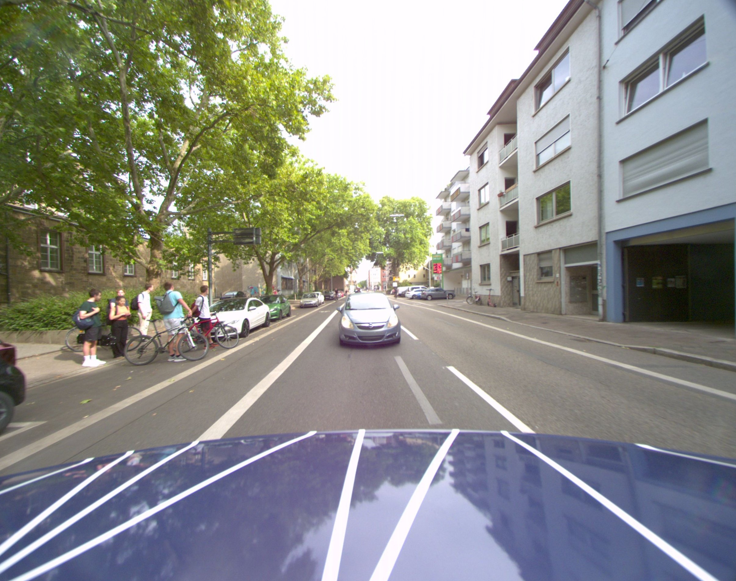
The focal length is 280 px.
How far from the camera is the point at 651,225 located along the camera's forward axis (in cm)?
887

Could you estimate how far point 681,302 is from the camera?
1012 cm

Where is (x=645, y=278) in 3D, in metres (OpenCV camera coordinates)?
(10.02, -0.43, 10.23)

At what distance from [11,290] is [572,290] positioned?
33806 mm

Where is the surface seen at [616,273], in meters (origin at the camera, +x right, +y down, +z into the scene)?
(8.96, -0.61, 10.20)

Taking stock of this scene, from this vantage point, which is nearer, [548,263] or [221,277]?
[548,263]

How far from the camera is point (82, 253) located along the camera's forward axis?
23.2m

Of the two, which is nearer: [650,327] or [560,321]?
[650,327]

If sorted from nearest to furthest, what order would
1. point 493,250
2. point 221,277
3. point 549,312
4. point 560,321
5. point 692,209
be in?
1. point 692,209
2. point 560,321
3. point 549,312
4. point 493,250
5. point 221,277

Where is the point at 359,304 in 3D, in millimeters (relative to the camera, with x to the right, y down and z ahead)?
(-328, 478, 9629)

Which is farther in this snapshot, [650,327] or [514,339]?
[650,327]

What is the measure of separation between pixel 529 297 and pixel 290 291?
141 ft

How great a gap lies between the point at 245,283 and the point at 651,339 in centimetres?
4736

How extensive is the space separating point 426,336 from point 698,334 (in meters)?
7.97

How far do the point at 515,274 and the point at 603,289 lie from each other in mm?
7316

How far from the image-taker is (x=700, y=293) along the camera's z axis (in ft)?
34.6

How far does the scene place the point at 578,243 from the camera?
11.8 m

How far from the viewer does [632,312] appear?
33.8ft

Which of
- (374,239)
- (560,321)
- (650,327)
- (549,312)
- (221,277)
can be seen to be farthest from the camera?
(374,239)

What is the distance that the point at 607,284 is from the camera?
10.5 m

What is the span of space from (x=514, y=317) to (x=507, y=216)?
764cm

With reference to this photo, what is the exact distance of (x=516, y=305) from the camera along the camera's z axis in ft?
59.2

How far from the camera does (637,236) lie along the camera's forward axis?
9382 millimetres
